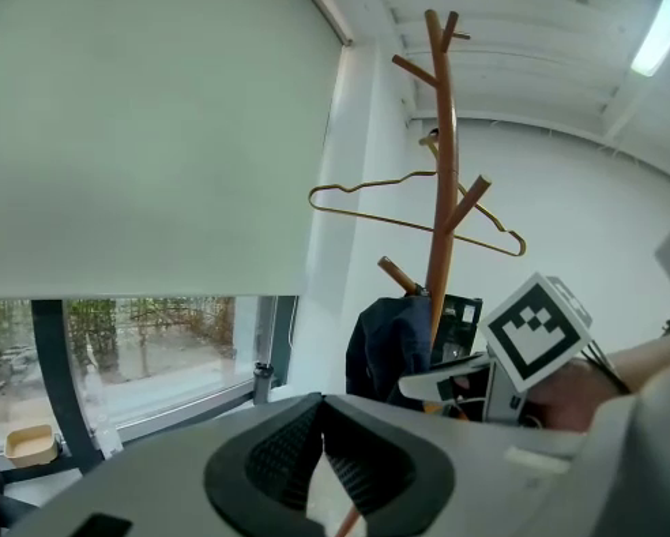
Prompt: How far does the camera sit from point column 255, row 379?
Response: Approximately 787 mm.

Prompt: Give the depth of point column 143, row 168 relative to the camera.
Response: Approximately 342 mm.

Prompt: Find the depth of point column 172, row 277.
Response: Approximately 441 mm.

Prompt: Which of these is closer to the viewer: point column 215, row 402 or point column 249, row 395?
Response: Point column 215, row 402.

